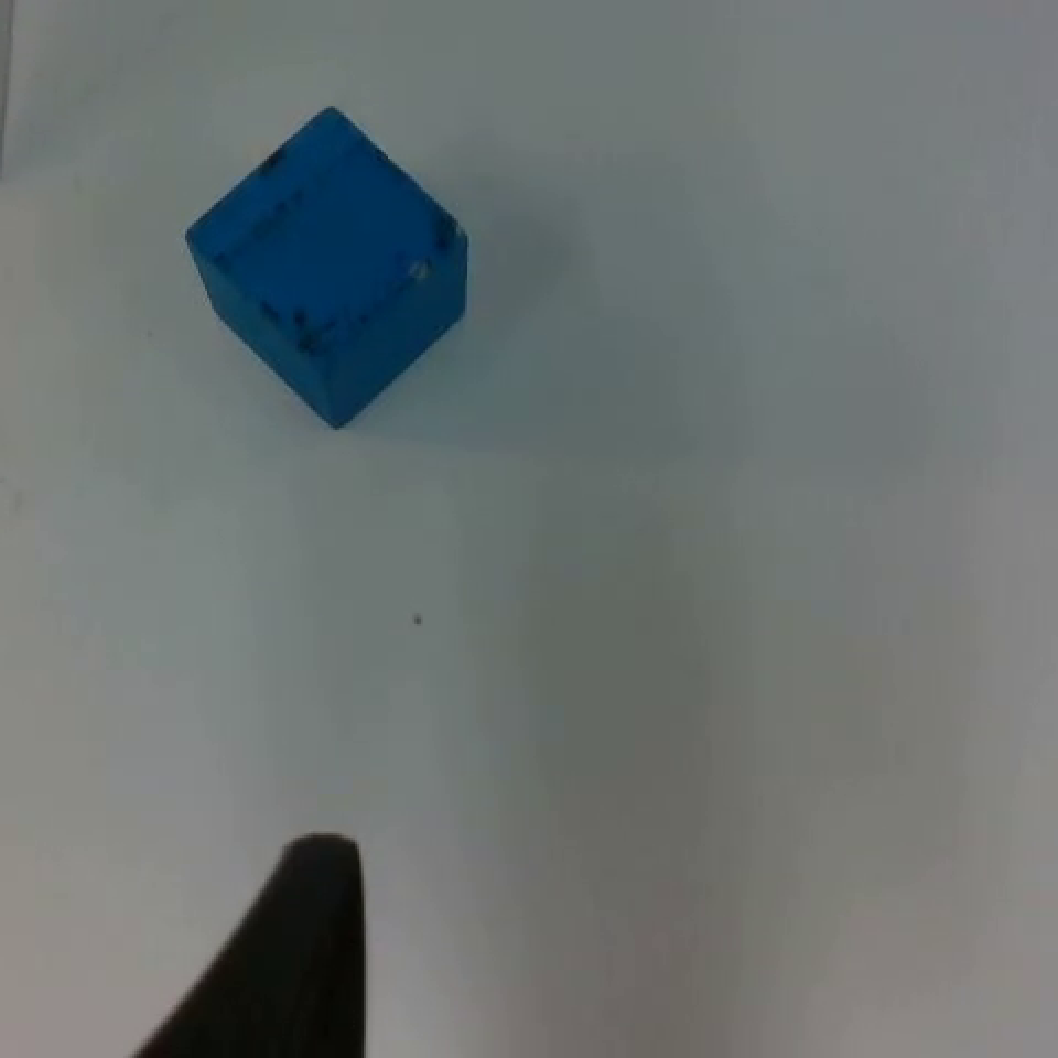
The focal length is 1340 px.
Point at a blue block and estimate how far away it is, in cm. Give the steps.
Position in the image: (329, 265)
Endpoints: (247, 177), (421, 352)
Size in the image = sqrt((421 - 247)^2 + (352 - 177)^2) = 247 px
Real size ≈ 6.5 cm
Distance from the camera = focal length * real size / size in the image = 1340 * 6.5 / 247 = 35.3 cm
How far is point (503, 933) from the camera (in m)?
0.332
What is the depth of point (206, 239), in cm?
32.3
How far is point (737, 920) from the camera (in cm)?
33.1
